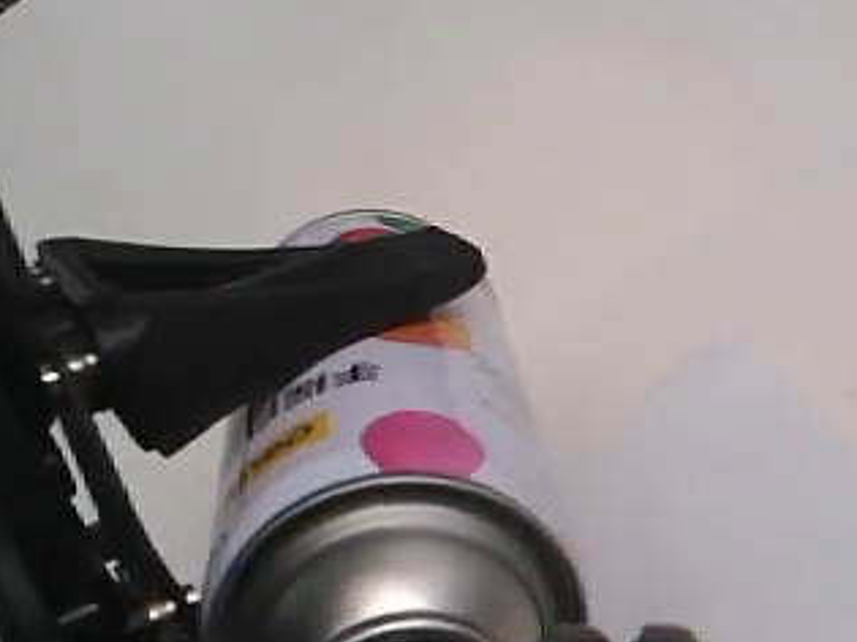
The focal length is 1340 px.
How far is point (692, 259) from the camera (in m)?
0.459
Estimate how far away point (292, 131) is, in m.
0.609
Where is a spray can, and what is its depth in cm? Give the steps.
Position in the image: (387, 583)
Edges: (205, 623), (552, 518)
Size in pixels = sqrt((552 - 205)^2 + (623 - 518)^2) = 363 px
True size ≈ 5.6 cm
Distance from the camera = focal length * true size / size in pixels = 1340 * 5.6 / 363 = 20.7 cm
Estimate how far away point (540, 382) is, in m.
0.454
